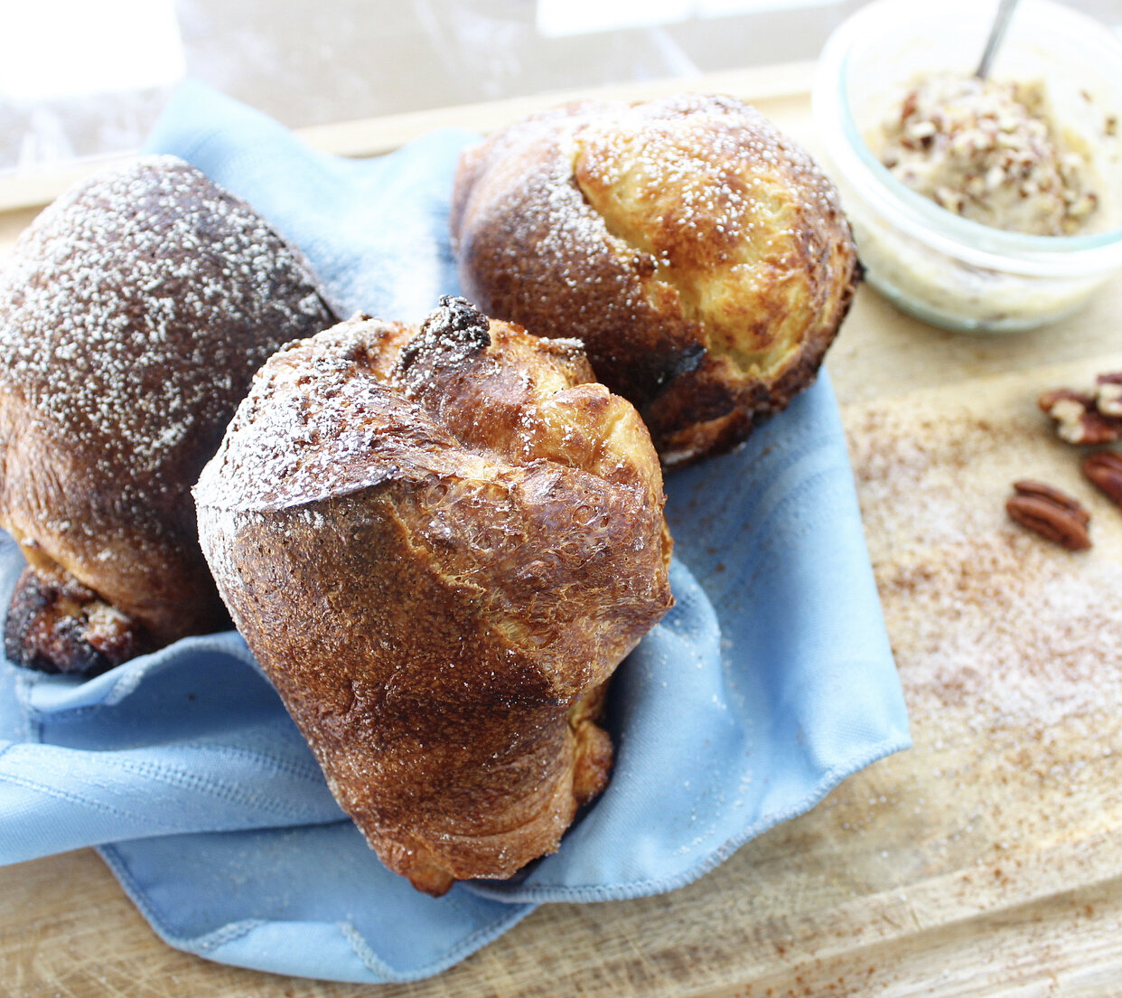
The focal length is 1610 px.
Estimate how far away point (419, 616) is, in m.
0.352
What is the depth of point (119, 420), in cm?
40.1
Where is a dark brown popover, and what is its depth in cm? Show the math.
Pixel: (663, 256)
Edges: (464, 155), (831, 340)
Size in pixels = sqrt((831 - 464)**2 + (340 - 155)**2) = 411 px
Physical size ~ 10.3 cm
Distance = focal length * physical size / size in pixels = 1610 * 10.3 / 411 = 40.3 cm
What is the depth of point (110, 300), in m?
0.401
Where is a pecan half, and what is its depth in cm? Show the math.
Pixel: (1051, 514)
Edges: (1014, 490), (1089, 539)
Size in pixels = sqrt((1089 - 1014)**2 + (539 - 490)**2) = 90 px
Physical size ~ 2.7 cm
Distance = focal length * physical size / size in pixels = 1610 * 2.7 / 90 = 48.3 cm
